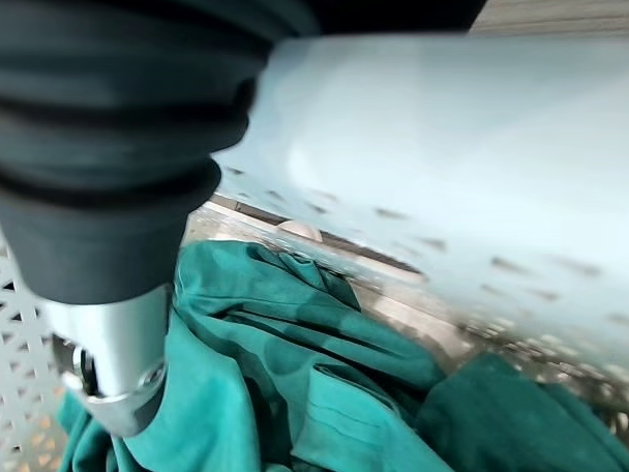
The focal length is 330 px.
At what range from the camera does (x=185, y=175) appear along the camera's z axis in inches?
2.41

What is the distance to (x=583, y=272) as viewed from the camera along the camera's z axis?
73 mm

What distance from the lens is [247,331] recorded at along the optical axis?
0.180 metres

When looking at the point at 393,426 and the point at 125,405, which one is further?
the point at 393,426

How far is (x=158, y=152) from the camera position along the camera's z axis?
5.5 cm

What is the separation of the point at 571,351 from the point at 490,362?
0.147 ft

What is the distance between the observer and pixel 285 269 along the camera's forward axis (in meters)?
0.198

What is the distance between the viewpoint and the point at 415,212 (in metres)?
0.081

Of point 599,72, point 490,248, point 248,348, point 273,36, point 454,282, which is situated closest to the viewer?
point 599,72

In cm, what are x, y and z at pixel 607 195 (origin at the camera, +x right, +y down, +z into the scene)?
(4.5, -0.6, 5.2)

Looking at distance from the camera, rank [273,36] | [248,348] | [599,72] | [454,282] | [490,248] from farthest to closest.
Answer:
[248,348] → [454,282] → [490,248] → [273,36] → [599,72]

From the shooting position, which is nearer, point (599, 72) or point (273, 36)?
point (599, 72)

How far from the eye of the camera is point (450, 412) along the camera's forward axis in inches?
6.22

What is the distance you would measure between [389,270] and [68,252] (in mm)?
105

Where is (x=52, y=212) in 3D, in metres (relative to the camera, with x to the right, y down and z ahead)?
(-0.048, -0.004, 0.059)

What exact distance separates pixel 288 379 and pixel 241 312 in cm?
5.7

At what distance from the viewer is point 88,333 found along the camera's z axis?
0.079 metres

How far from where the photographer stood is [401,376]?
0.568 feet

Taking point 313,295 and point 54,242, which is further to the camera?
point 313,295

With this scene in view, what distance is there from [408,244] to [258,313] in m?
0.126

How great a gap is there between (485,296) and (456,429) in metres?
0.081

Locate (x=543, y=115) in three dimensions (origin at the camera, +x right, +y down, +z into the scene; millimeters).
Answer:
(30, -16, 45)

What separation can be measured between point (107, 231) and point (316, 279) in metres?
0.157
